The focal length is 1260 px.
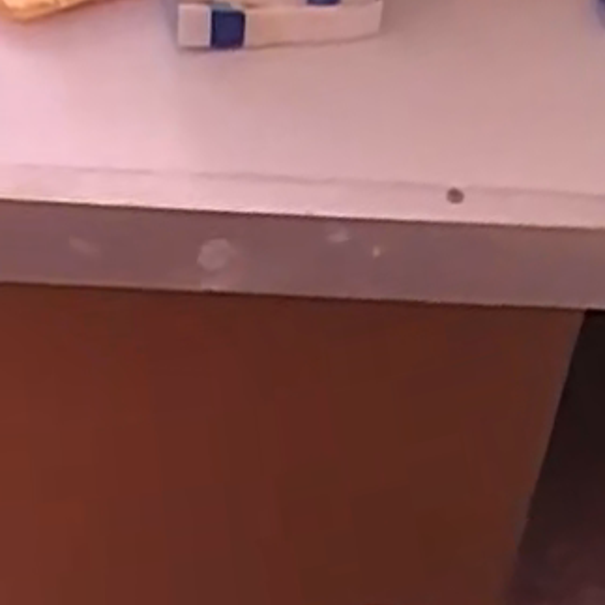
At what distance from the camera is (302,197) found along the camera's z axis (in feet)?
1.829

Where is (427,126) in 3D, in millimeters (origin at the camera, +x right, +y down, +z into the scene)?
(65, -91, 650)

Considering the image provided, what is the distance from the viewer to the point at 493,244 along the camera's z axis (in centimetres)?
56.4

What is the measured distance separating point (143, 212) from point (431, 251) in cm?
13.0

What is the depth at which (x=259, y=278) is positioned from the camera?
59.0 cm

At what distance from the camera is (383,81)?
2.150ft

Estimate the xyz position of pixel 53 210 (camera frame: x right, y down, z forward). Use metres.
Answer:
(-0.108, -0.040, 0.557)

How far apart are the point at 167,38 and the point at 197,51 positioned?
0.016m

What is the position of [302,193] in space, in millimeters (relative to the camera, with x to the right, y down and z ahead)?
(0, -48, 557)

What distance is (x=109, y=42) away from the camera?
663 mm

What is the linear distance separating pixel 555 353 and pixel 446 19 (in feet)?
0.768

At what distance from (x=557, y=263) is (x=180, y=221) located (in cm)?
17.0

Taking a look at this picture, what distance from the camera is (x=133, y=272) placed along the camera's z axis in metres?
0.590

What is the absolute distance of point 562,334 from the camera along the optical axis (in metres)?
0.769

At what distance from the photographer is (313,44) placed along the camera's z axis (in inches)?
25.42

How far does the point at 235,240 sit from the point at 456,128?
0.152 m

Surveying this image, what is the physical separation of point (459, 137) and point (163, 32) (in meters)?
0.160

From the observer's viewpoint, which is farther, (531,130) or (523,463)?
(523,463)

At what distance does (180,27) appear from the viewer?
0.613m
